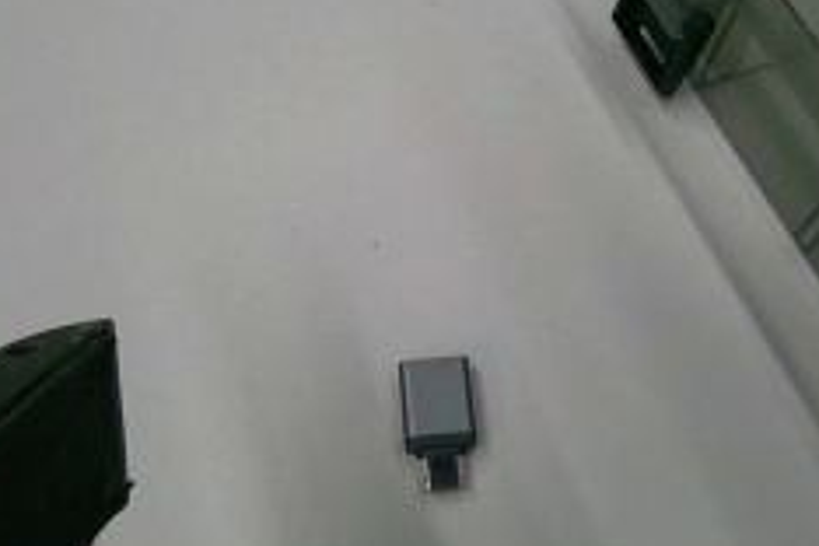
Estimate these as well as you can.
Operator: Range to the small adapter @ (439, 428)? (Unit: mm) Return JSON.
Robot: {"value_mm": 149}
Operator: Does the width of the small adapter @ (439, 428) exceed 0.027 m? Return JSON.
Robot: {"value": false}
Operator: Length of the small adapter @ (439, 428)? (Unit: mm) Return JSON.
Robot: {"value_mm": 26}
